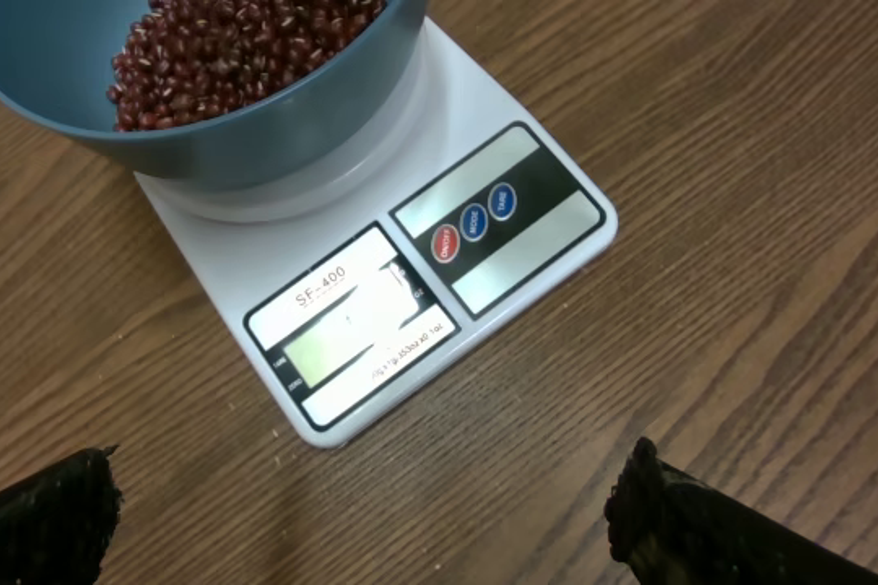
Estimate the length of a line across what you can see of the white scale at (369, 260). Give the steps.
Real size ~ 15.1 cm
Edge pixels: (224, 321), (529, 114)
Size in pixels = sqrt((529 - 224)**2 + (321 - 114)**2) = 369 px
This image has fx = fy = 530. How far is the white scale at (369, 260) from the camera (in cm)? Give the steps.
Distance = focal length * real size / size in pixels = 530 * 15.1 / 369 = 21.7 cm
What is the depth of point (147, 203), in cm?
25.9
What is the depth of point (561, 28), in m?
0.255
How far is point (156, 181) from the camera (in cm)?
22.5
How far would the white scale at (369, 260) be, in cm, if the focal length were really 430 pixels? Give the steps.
Distance = focal length * real size / size in pixels = 430 * 15.1 / 369 = 17.6 cm
